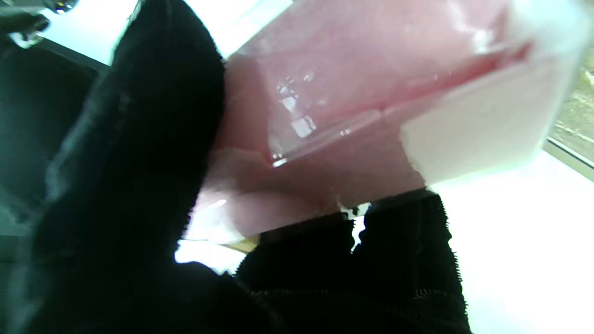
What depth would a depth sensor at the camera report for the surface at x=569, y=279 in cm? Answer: 38.6
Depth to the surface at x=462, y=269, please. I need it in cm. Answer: 48.1
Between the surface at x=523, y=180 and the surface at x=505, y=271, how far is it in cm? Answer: 16.6
